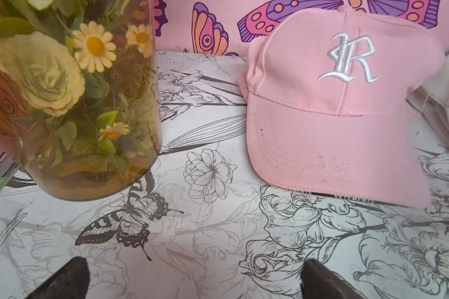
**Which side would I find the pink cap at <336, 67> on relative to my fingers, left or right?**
Right.

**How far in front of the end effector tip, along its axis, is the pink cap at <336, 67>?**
14.2 cm.

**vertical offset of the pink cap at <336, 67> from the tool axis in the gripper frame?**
Up: 5.9 cm.

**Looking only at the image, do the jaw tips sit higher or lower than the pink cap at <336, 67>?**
Lower.

